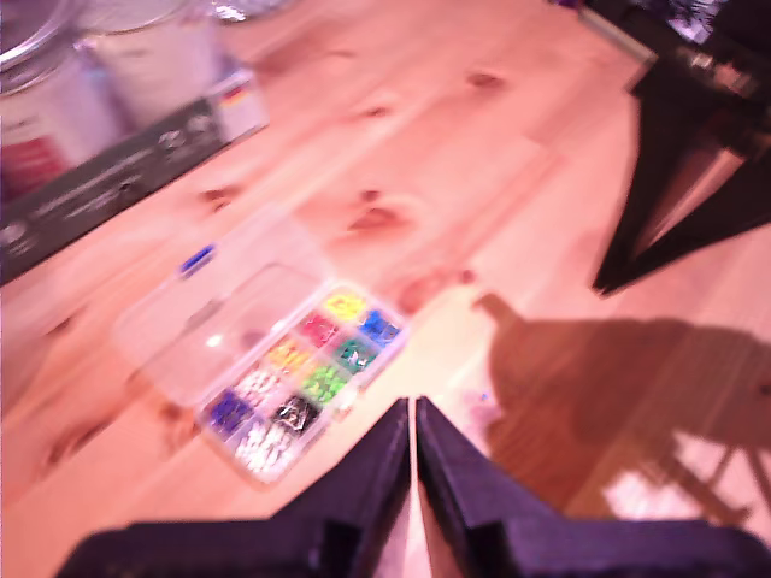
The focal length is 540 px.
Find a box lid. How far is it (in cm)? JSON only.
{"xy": [231, 295], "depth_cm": 38.4}
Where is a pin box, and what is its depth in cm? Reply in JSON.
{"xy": [253, 337], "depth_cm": 36.2}
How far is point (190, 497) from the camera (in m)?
0.30
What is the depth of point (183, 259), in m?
0.41
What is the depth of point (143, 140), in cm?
41.7
